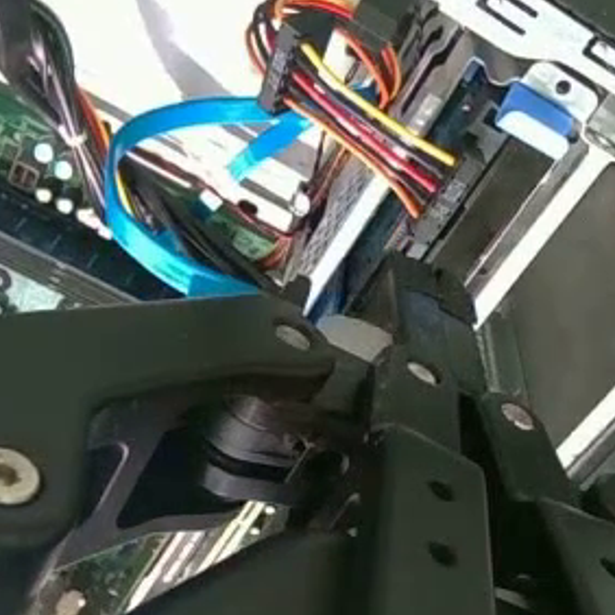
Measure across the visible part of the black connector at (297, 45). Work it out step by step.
Real size ≈ 2.6 cm
Edge pixels: (260, 102), (321, 11)
Size in the image = √((321 - 260)² + (102 - 11)²) = 110 px
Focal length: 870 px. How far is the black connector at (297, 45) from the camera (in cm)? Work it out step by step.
Distance = focal length · real size / size in the image = 870 · 2.6 / 110 = 20.6 cm
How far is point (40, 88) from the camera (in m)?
0.277
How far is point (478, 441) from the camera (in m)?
0.123
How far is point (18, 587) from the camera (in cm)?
7.0
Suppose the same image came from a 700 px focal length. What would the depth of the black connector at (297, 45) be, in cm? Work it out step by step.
Distance = focal length · real size / size in the image = 700 · 2.6 / 110 = 16.5 cm
